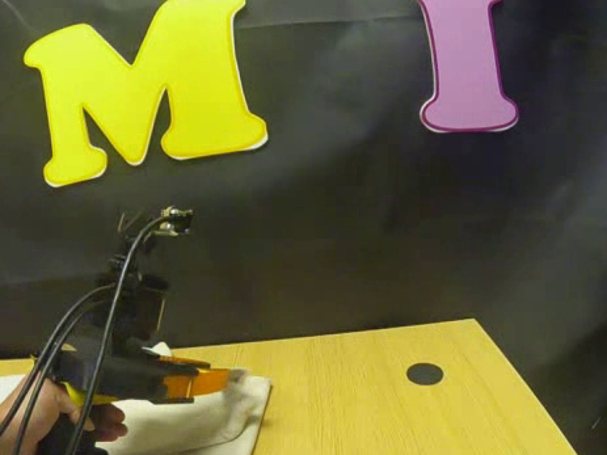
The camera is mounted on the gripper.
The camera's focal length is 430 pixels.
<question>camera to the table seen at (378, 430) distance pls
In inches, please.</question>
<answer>Roughly 17.2in.</answer>
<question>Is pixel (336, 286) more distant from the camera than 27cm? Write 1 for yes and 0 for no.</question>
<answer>1</answer>
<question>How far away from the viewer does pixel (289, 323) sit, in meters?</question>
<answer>Looks like 0.671m.</answer>
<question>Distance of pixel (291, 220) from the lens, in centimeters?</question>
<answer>Estimated at 61.3cm.</answer>
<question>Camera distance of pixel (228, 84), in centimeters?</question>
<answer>That's 55.1cm.</answer>
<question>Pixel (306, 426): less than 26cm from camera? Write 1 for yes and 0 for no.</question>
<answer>0</answer>
